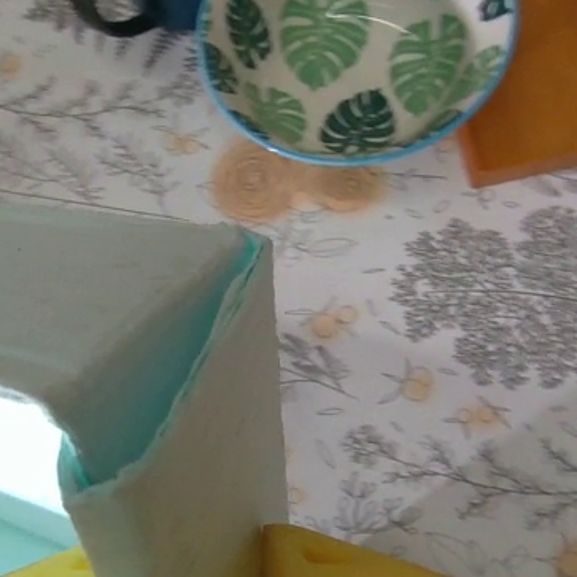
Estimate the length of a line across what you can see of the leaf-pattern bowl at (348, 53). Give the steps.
Actual size ≈ 11.9 cm
Edge pixels: (201, 54), (511, 54)
Size in the image = 511 - 201 = 310 px
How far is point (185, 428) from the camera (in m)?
0.07
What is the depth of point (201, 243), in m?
0.08
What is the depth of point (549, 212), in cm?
27.1
